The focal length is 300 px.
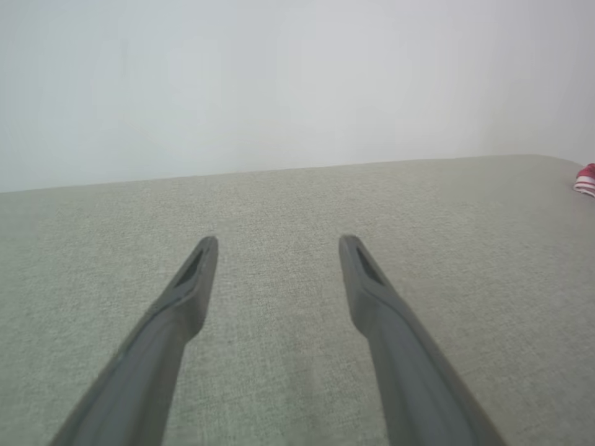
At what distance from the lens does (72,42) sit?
1.277 ft

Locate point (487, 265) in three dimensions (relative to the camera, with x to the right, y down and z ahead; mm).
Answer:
(144, 32, 232)

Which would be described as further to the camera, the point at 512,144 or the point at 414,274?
the point at 512,144

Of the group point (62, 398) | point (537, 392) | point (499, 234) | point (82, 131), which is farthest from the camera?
point (82, 131)

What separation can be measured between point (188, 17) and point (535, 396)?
549mm

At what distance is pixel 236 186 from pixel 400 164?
234 mm

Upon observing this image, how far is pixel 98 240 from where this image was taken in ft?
0.731

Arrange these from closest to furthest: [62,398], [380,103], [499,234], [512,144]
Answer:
[62,398], [499,234], [380,103], [512,144]

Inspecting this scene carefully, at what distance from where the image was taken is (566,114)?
0.730m

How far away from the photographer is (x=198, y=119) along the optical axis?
49.1 centimetres

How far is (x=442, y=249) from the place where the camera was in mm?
246

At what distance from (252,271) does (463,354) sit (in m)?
0.137

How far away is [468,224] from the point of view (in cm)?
28.2

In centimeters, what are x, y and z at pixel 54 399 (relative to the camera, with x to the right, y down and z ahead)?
(-11.5, 8.4, 12.6)

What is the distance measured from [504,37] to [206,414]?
76.8 cm

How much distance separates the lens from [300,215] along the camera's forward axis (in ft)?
0.905

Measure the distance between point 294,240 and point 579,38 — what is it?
2.681ft

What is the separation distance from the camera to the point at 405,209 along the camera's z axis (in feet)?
0.987

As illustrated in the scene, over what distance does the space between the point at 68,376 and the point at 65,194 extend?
0.761ft

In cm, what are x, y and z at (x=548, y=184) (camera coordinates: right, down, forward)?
(30.7, -4.7, 37.7)

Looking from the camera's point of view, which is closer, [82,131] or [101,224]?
[101,224]

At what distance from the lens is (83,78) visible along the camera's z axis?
41.2 cm

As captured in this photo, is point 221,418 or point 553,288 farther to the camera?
point 553,288
